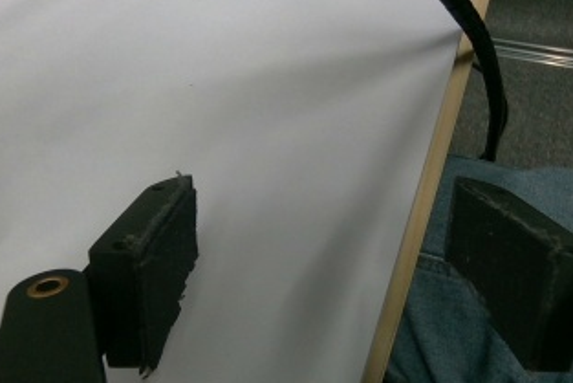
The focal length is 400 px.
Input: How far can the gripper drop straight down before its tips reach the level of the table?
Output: ~0.039 m
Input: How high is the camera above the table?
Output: ~0.134 m
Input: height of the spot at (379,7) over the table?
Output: ~0.000 m
